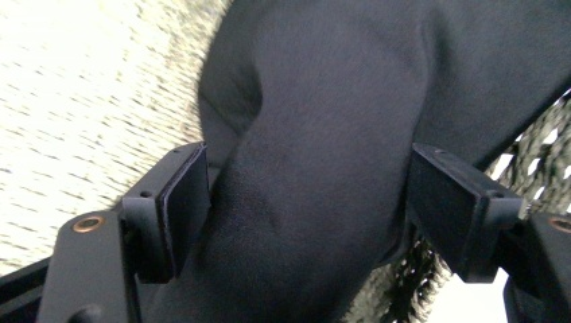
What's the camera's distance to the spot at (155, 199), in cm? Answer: 7.2
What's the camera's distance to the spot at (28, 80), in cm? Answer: 17.3
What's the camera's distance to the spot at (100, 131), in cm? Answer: 17.7
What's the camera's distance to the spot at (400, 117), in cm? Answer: 12.2
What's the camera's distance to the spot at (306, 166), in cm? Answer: 11.9
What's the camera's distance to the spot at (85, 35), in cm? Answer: 17.1
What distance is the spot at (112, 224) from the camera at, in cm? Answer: 7.0
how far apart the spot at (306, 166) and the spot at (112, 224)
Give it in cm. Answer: 7.1
